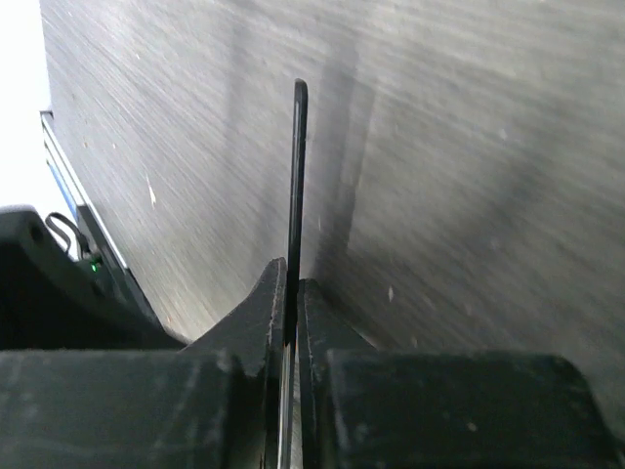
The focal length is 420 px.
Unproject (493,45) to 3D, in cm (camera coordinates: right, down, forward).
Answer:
(3.7, -3.8, 8.6)

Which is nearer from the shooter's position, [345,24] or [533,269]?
[533,269]

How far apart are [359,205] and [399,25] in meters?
0.048

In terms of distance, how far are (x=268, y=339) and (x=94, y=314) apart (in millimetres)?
91

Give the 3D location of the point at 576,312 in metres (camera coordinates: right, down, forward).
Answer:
(0.052, 0.015, 0.084)

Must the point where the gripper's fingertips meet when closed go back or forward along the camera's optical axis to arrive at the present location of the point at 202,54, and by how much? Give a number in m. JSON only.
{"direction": "forward", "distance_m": 0.031}

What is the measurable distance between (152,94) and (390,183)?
17.4cm

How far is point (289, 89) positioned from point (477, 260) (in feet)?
0.269

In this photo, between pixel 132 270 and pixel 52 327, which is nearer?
pixel 52 327

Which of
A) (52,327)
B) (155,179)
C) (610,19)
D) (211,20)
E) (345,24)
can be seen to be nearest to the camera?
(610,19)

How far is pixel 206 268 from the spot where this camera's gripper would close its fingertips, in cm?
8.9

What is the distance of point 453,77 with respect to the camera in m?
0.094

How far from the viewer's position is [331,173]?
0.433ft

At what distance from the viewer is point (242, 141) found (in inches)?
6.65

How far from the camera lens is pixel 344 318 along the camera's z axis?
141 mm

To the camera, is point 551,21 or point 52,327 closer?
point 551,21

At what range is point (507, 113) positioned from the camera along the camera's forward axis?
87mm

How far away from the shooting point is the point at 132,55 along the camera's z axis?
0.805 ft

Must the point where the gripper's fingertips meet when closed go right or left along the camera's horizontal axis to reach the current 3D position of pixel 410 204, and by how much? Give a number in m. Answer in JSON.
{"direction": "right", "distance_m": 0.032}

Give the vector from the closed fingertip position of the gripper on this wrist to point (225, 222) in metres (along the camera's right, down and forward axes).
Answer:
(-0.034, -0.023, 0.047)

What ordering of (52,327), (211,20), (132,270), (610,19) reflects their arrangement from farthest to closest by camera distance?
1. (132,270)
2. (211,20)
3. (52,327)
4. (610,19)

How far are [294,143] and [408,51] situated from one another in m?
0.045

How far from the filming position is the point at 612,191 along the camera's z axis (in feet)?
0.247

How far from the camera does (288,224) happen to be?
155mm

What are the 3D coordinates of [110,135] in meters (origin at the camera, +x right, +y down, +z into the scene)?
(-0.154, -0.075, 0.317)

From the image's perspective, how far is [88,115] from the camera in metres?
0.358
